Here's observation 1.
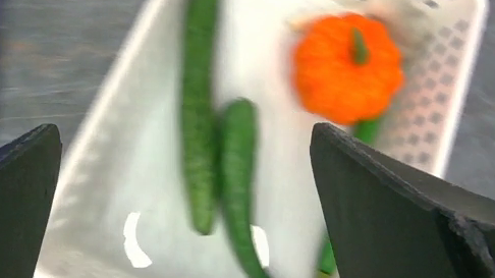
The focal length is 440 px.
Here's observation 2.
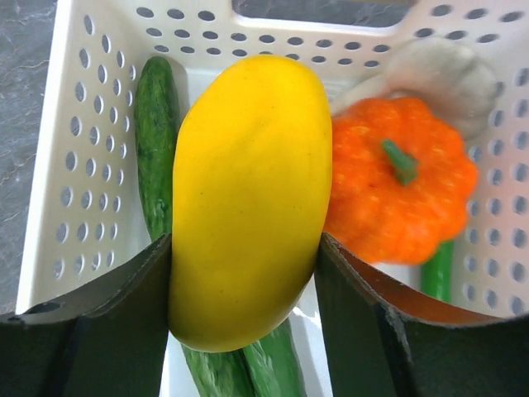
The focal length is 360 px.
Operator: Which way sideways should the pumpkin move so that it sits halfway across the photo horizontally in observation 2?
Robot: left
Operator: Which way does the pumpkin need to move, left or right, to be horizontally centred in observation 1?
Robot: left
